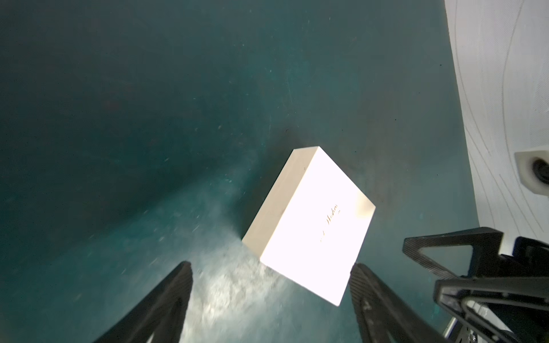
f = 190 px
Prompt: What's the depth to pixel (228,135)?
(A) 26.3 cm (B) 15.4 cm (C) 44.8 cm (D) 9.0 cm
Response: B

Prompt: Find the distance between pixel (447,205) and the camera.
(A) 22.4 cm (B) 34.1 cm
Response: B

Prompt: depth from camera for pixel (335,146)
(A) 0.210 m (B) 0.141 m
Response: A

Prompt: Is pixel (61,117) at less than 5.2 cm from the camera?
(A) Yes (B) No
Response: B

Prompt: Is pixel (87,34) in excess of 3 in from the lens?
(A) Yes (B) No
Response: A

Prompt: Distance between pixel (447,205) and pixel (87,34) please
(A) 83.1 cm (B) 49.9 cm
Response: B

